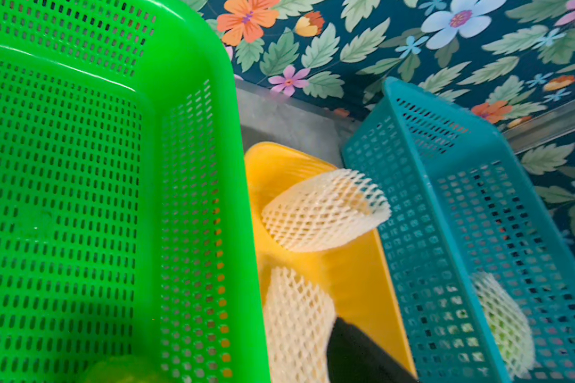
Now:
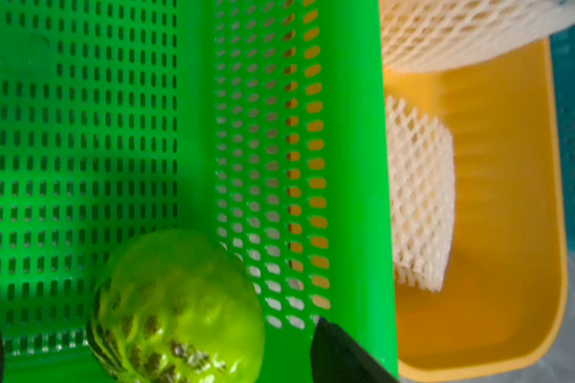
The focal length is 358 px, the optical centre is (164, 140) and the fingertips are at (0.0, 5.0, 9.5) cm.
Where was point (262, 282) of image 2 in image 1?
out of view
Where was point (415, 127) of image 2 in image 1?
[303, 291]
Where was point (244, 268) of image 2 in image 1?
out of view
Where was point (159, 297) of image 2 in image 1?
out of view
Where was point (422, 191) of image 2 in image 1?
[313, 340]
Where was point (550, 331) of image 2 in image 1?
out of view
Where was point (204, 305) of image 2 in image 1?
out of view
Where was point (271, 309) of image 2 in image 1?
out of view
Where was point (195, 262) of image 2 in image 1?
[143, 372]
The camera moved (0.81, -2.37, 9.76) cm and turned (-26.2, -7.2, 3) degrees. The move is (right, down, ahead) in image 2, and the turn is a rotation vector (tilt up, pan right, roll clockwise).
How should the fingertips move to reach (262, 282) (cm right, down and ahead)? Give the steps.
Same point in image 1: out of view, so can't triangulate
Depth ≈ 16.8 cm
Right of the camera ≈ 4.6 cm
Down from the camera ≈ 6.3 cm
From the fingertips = (right, down, depth) - fingertips = (4.6, 6.3, 16.8) - (0.0, 5.0, 9.5) = (4.6, 1.3, 7.3) cm
Would closing now pinch that exact spot? no
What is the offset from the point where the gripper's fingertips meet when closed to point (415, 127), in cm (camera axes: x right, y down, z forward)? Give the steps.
Same point in image 1: (303, 291)
Lens distortion: small
Without the rotation = (303, 291) rotated by (26.2, 7.2, -3) degrees = (349, 114)
Shift in x = 349 - 415 = -66 px
Pixels from centre = 349 - 164 = 185 px
Depth = (focal length · move right - pixels from centre · move ahead) / shift = (358 · 0.81 - 185 · 9.76) / (-66) = (289.98 - 1805.6) / (-66) = -1515.62 / (-66) = 23.0 cm
Right of the camera = (x - centre x) · depth / focal length = (415 - 164) · 23.0 / 358 = 16.1 cm
Down from the camera = (y - centre y) · depth / focal length = (127 - 140) · 23.0 / 358 = -0.8 cm
From the fingertips = (right, down, depth) - fingertips = (16.1, -0.8, 23.0) - (0.0, 5.0, 9.5) = (16.1, -5.8, 13.5) cm
Would closing now pinch that exact spot? no
